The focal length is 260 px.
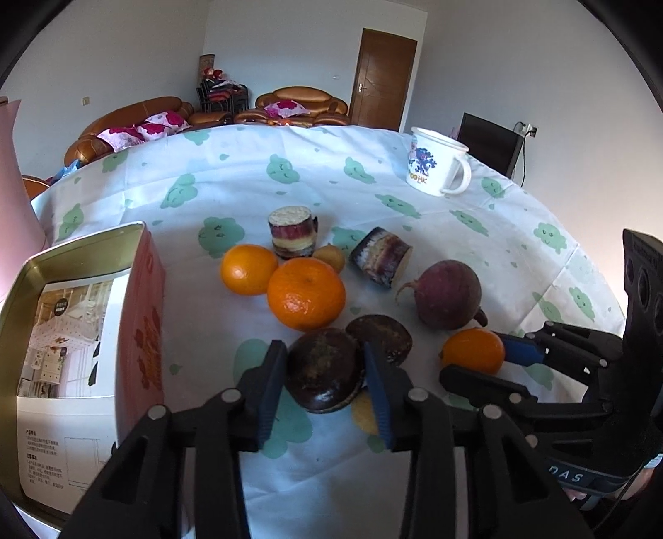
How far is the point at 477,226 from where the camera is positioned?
31.3cm

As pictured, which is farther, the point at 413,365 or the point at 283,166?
the point at 283,166

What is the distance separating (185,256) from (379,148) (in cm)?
36.9

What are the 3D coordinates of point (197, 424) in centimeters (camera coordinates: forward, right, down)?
(6.6, -4.1, 4.6)

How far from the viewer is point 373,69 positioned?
112.57 inches

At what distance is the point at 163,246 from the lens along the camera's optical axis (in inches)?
7.79

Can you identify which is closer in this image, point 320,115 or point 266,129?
point 266,129

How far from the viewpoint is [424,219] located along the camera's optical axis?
291mm

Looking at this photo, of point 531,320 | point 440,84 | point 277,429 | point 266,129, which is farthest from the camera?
point 440,84

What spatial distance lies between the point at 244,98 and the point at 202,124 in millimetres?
1222

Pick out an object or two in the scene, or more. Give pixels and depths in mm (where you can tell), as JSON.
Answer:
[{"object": "open tin", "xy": [83, 265]}, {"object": "dark round fruit", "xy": [323, 379], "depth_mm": 107}]

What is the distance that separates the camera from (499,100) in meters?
1.244

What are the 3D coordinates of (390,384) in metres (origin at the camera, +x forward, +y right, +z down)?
(0.084, 0.024, 0.036)

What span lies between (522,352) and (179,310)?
0.763ft

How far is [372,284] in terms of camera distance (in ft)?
0.643

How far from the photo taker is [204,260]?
191 millimetres

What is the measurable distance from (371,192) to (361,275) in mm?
173

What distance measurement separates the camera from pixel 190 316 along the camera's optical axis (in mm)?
153
